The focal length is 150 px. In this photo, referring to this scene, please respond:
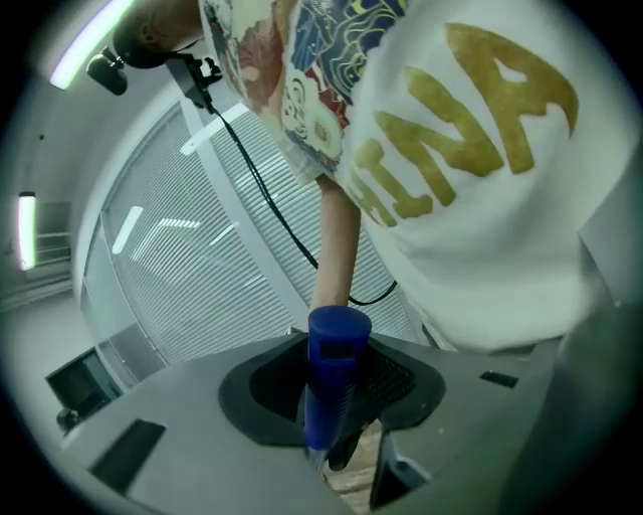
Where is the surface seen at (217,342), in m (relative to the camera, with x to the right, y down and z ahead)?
(-0.665, 0.516, 0.742)

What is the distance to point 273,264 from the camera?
0.704 meters

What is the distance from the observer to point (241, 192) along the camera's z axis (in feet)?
2.123

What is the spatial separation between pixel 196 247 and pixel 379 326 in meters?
1.090

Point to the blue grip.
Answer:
[337,353]

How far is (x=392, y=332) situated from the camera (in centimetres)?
79.9

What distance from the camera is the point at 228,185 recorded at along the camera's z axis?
25.04 inches

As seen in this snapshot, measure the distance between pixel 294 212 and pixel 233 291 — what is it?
1.675ft

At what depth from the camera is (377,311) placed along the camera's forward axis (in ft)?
2.533

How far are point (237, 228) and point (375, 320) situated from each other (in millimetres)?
857

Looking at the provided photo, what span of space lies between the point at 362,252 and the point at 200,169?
967 millimetres

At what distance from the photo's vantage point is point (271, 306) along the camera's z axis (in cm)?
73.3

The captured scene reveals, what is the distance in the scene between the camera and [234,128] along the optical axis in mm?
589

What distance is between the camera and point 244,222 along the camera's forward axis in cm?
66.8

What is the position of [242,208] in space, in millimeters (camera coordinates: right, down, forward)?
(-403, -238, 658)
